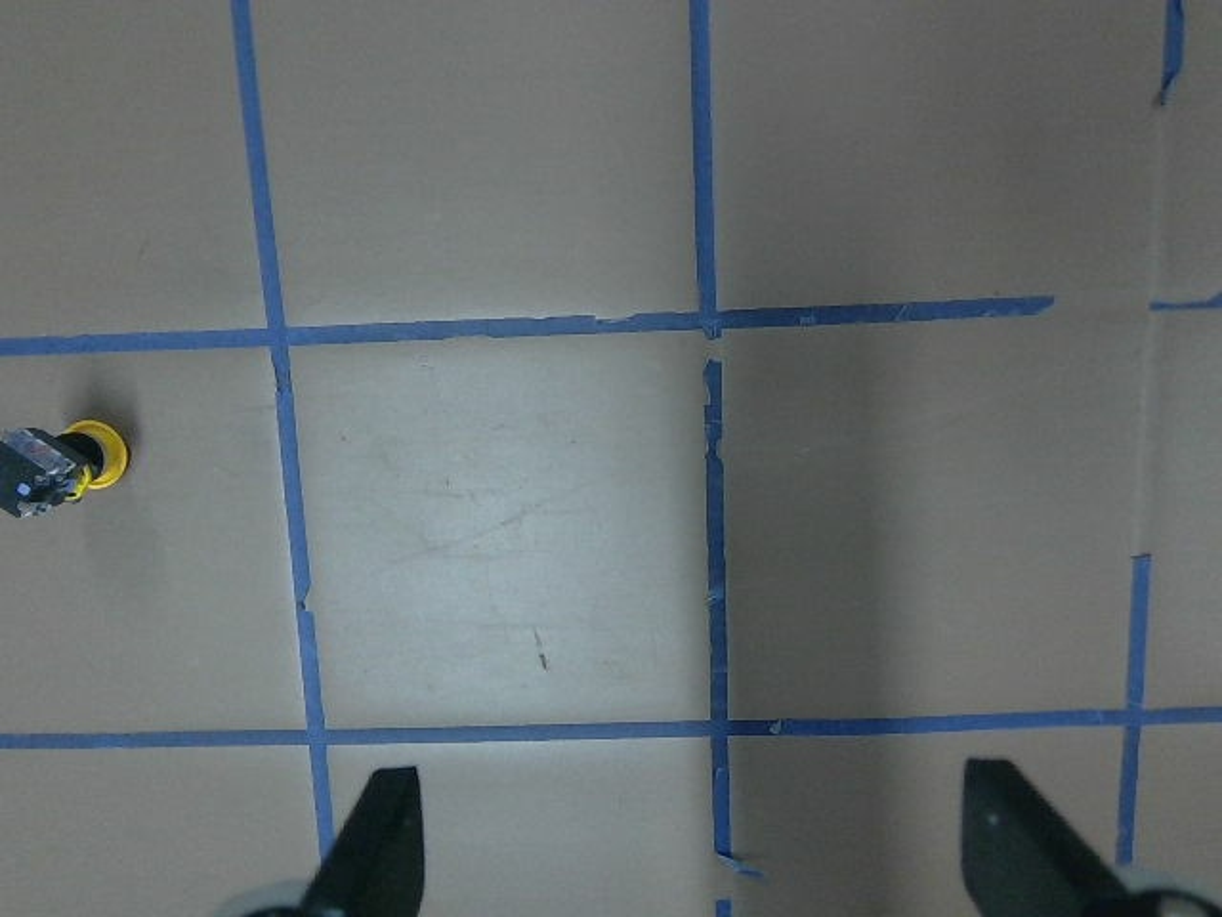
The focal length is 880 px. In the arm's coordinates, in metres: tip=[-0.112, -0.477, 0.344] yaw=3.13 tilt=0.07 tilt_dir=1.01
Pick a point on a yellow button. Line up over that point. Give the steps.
Yellow button: pixel (63, 465)
Where the gripper would land: (659, 466)
Error right in the picture ≈ -0.306 m
Error up in the picture ≈ 0.011 m
Picture right, in the arm's axes = (cos(yaw), sin(yaw)) = (cos(3.13), sin(3.13)) = (-1.000, 0.012)
Picture up, in the arm's axes = (-sin(yaw), cos(yaw)) = (-0.012, -1.000)
Move = error right × picture right + error up × picture up = -0.306 × (-1.000, 0.012) + 0.011 × (-0.012, -1.000) = (0.306, -0.015) m
New position = tip + move = (-0.112, -0.477) + (0.306, -0.015) = (0.194, -0.492) m
Distance to move = √(0.306² + (-0.015)²) = 0.306 m
Lined up to begin with (within 0.02 m)? 0.306 ≥ 0.02, so no
